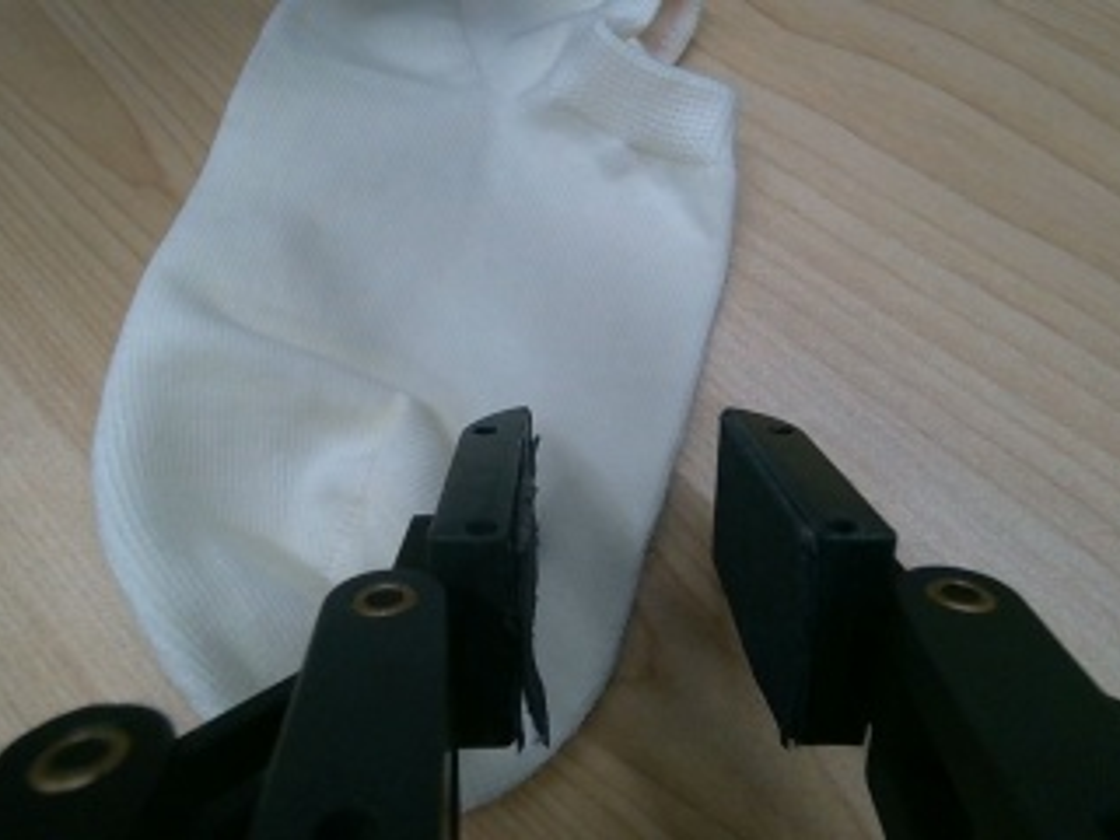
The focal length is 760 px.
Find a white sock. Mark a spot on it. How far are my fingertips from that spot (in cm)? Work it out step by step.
Where the fingertips would meet: pixel (622, 464), depth ≈ 11.2 cm
White sock: pixel (442, 257), depth ≈ 13.0 cm
Forward = object depth - fingertip depth = 13.0 - 11.2 = 1.8 cm
Right of the fingertips ≈ -2.9 cm
Down from the fingertips ≈ -3.4 cm
Straight-line distance = √(forward² + right² + down²) = √(1.8² + (-2.9)² + (-3.4)²) = 4.8 cm
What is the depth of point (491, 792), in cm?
9.4
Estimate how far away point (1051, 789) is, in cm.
4.7
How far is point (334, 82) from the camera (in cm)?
14.5
